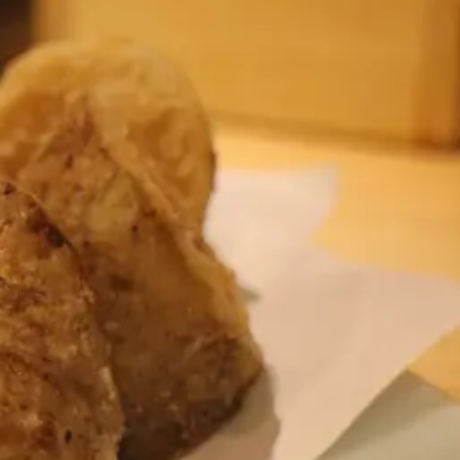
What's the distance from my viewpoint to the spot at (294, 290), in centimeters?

Around 33.3 cm.

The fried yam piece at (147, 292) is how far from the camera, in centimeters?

Around 29.2 cm.

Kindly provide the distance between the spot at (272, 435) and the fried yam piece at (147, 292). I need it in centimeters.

Around 2.7 cm.

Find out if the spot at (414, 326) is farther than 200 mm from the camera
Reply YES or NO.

YES.

